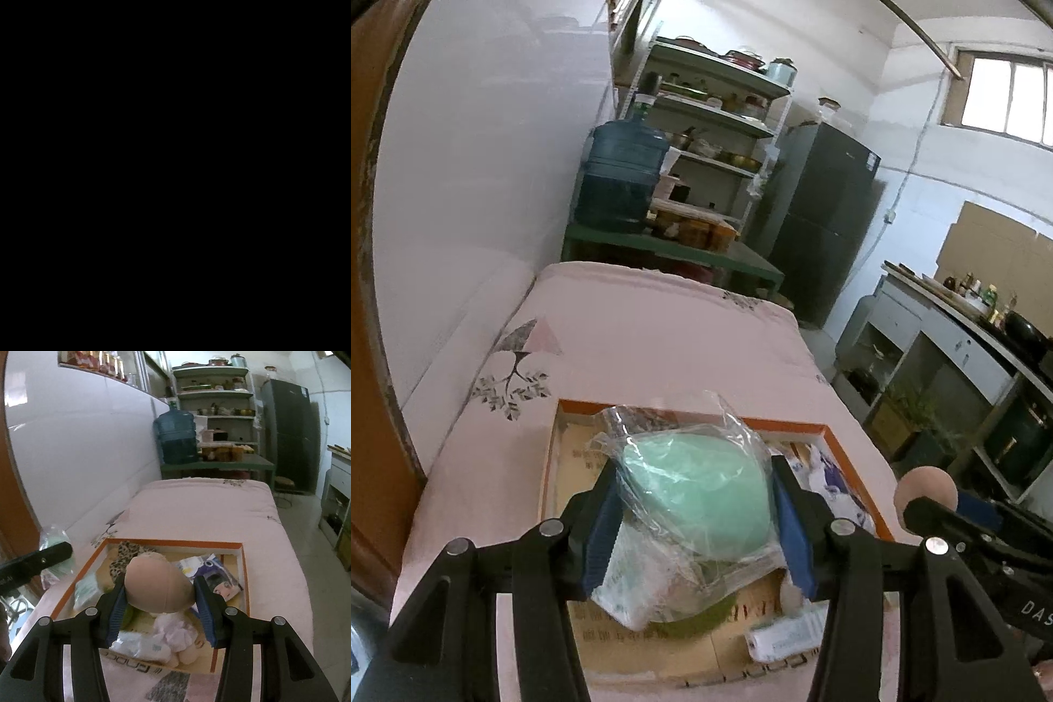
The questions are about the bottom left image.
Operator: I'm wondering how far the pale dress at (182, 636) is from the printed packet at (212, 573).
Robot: ~3.6 inches
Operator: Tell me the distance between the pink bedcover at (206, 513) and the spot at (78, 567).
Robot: ~14.5 inches
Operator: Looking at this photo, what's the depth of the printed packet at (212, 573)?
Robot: ~8.4 inches
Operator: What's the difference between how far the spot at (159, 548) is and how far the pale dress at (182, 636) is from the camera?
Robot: ~6.8 inches
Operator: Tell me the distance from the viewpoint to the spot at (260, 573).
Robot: ~10.5 inches
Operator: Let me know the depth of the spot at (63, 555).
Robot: ~5.4 inches
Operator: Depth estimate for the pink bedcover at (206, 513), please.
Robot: ~18.5 inches
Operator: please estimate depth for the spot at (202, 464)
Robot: ~41.7 inches
